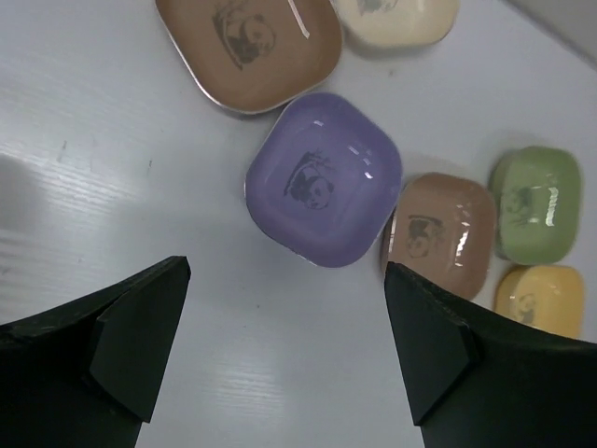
Laterally, the brown plate @ (254, 53) lies away from the gripper tips by 3.6 centimetres left.
Measured against the claw, the purple plate @ (322, 184) lies right.
The forward offset of the brown plate @ (254, 53) from the gripper's fingertips along the tool axis is 24.6 centimetres.
Depth-wise, along the approach, the purple plate @ (322, 184) lies in front of the fingers by 18.4 centimetres.
